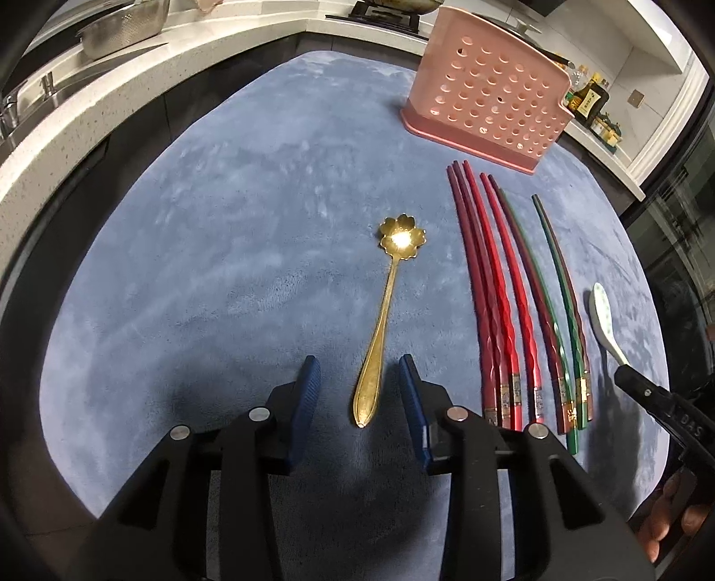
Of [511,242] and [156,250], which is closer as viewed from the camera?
[156,250]

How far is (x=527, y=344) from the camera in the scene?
0.153 metres

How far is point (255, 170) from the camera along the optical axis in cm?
17.7

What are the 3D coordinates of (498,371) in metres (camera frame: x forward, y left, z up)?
(0.140, -0.081, -0.047)

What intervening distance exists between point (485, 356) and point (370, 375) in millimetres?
70

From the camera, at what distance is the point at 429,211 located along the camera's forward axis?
19.2 centimetres

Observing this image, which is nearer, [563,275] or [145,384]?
[145,384]

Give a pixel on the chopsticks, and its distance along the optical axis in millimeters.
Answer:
(505, 309), 160 millimeters

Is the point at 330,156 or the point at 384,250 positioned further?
the point at 330,156

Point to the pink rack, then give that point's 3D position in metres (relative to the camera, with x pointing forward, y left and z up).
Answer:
(487, 103), at (0.204, -0.128, 0.185)

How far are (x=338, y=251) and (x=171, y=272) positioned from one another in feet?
0.319

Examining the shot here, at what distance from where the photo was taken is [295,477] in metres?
0.097

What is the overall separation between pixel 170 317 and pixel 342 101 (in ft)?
0.920

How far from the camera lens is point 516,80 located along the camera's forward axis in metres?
0.173

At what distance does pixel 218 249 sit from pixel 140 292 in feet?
0.176

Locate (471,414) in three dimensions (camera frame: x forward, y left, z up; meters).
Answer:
(0.075, -0.035, -0.039)

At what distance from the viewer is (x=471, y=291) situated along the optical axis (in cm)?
16.5

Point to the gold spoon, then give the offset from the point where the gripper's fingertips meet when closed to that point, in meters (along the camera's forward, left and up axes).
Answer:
(384, 322), offset (0.011, -0.014, 0.018)

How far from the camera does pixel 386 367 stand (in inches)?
5.14

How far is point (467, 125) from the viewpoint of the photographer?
0.233 meters
